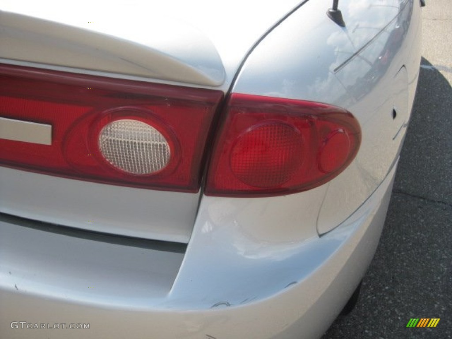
Query: how far apart the spot at column 137, row 216 and the spot at column 33, row 221
[A] 0.2 m
[B] 0.3 m
Result: A
Query: Guess how far the red brake light lens at column 280, row 146 is from the lens.
[A] 2.2 m
[B] 5.4 m
[C] 3.4 m
[D] 1.4 m
Result: D
Query: camera to the round reflector lens at column 267, row 154 distance pls
[A] 1.4 m
[B] 2.8 m
[C] 11.1 m
[D] 5.6 m
Result: A
Query: Quick one: depth of the spot at column 175, row 243?
[A] 3.0 m
[B] 1.5 m
Result: B
